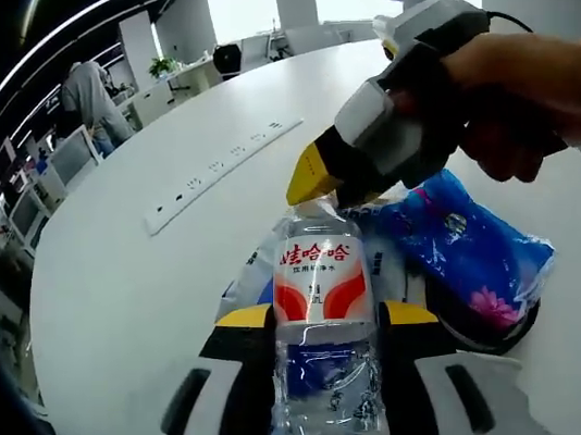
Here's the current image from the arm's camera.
Which of these two is further from the camera: the point at (x=138, y=164), the point at (x=394, y=326)?
When the point at (x=138, y=164) and the point at (x=394, y=326) are compared by camera distance, the farther is the point at (x=138, y=164).

Say whether the point at (x=134, y=247) is located less than 0.5 m from the camera that shot this. (Y/N)
Y

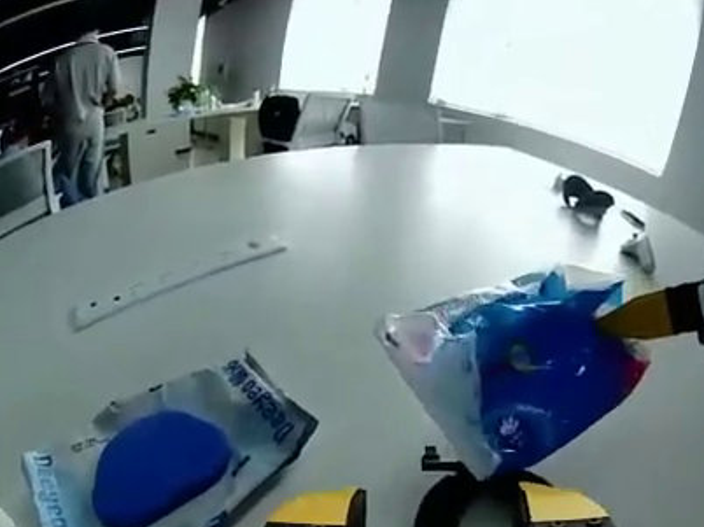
Which of these two is further from the camera: the point at (x=368, y=200), the point at (x=489, y=394)?
When the point at (x=368, y=200) and the point at (x=489, y=394) are compared by camera distance, the farther is the point at (x=368, y=200).

Say whether the point at (x=176, y=473) is located less than 0.1 m from the camera that shot this. (Y/N)
N

